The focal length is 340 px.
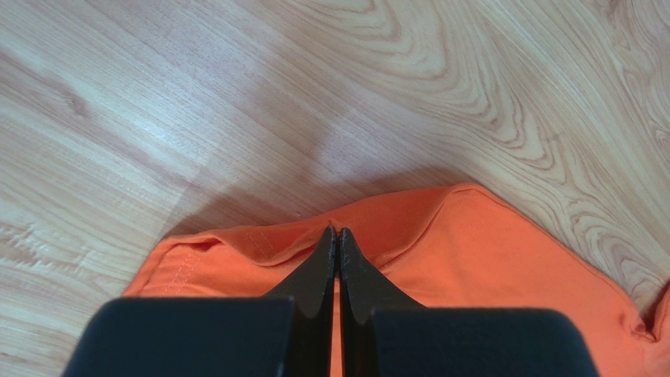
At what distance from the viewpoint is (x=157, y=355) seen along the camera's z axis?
0.099 feet

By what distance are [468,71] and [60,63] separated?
0.191m

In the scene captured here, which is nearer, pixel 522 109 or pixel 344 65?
pixel 344 65

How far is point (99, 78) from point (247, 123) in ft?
0.218

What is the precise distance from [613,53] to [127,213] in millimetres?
279

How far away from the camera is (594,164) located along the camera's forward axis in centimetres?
21.9

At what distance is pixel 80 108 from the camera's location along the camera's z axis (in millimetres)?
154

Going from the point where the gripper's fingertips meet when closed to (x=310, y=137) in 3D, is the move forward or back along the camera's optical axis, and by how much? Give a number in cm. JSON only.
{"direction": "forward", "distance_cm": 3.0}

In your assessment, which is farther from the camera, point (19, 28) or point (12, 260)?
point (12, 260)

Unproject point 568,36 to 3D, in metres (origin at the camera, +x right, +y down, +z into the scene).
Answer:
(0.121, -0.082, 0.177)

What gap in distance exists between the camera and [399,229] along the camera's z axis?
20.4 cm

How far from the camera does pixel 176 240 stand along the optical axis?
0.189 m

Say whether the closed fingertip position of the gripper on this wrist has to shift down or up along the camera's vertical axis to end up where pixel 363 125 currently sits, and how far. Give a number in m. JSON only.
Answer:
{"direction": "up", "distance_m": 0.054}

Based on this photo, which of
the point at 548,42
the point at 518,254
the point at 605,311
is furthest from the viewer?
the point at 605,311

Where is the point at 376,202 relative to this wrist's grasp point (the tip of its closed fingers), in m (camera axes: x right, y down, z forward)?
(0.022, -0.013, 0.049)

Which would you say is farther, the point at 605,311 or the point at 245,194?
the point at 605,311

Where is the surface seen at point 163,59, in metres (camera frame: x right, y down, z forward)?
(-0.079, -0.059, 0.151)

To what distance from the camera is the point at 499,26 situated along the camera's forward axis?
169mm

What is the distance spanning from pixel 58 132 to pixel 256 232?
0.344 ft

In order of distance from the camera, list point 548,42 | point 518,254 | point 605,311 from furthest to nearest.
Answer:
1. point 605,311
2. point 518,254
3. point 548,42

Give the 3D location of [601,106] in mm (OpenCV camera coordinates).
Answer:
(156, -51, 200)

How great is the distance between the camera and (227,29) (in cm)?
15.0

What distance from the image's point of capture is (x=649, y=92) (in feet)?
0.660

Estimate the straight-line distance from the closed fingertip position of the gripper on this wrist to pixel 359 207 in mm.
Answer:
51

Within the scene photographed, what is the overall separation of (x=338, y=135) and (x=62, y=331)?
20.9 centimetres

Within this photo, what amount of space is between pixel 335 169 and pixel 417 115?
5.4cm

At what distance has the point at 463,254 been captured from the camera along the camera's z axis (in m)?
0.229
